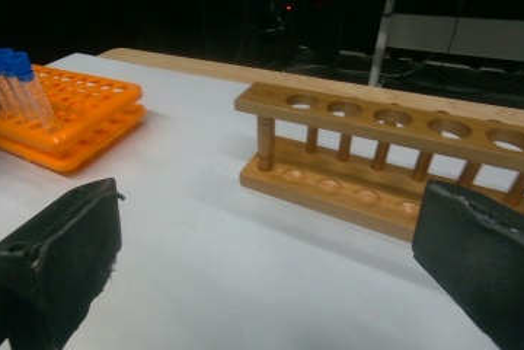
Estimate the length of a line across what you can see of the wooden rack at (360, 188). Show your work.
Actual size ≈ 9.0 cm
Edges: (377, 230), (397, 105)
Size in the image = √((397 - 377)² + (230 - 105)²) = 127 px
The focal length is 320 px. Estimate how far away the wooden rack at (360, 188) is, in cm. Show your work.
Depth = focal length × actual size / size in the image = 320 × 9.0 / 127 = 22.7 cm
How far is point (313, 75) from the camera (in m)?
1.886
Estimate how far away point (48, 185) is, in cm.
30.7
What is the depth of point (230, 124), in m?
0.367
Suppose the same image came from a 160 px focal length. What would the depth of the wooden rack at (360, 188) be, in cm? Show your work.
Depth = focal length × actual size / size in the image = 160 × 9.0 / 127 = 11.3 cm
